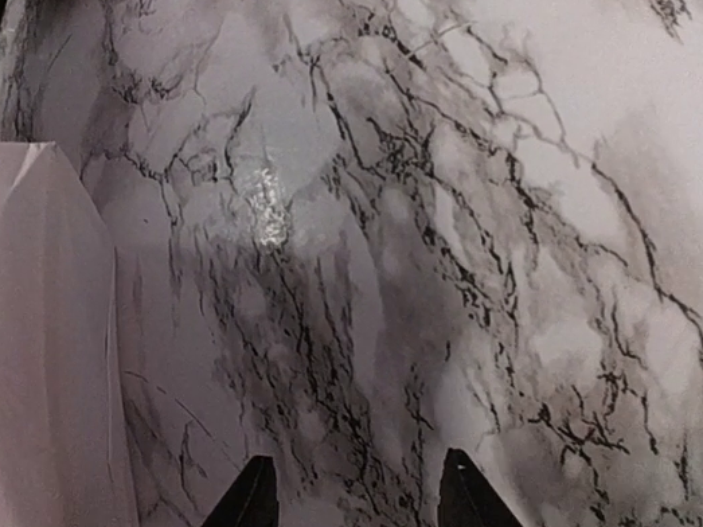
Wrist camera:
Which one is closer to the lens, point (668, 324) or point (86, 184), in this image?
point (668, 324)
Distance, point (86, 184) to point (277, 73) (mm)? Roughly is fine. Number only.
107
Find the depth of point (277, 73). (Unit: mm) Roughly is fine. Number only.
144
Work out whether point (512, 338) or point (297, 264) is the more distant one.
point (297, 264)
